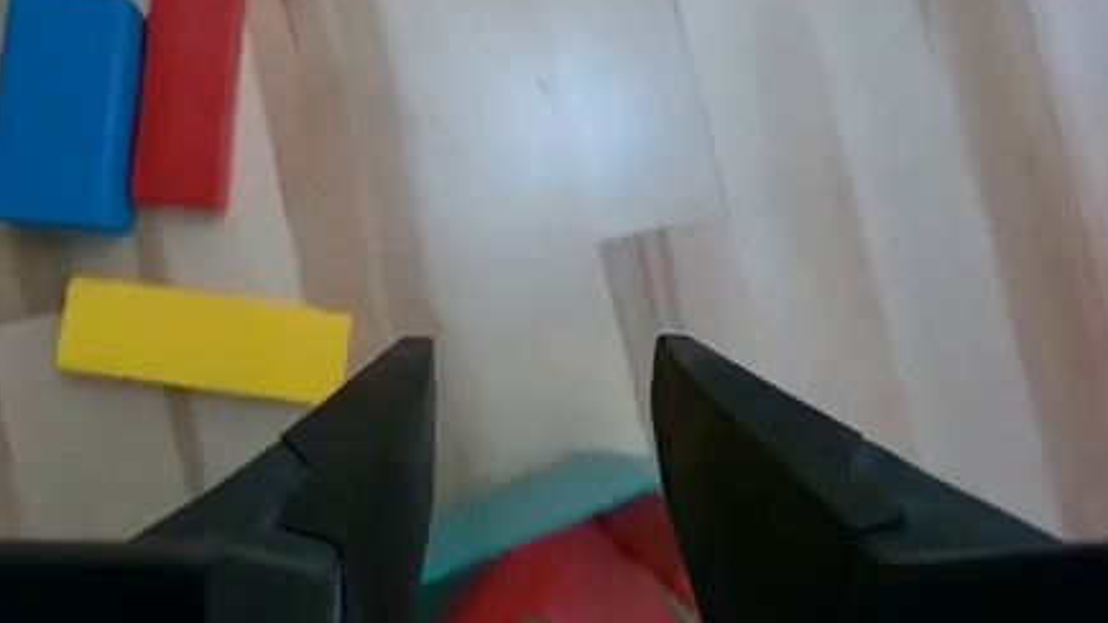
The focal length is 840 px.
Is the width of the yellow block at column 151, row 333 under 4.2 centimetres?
yes
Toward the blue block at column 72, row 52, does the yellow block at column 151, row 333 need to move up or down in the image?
up
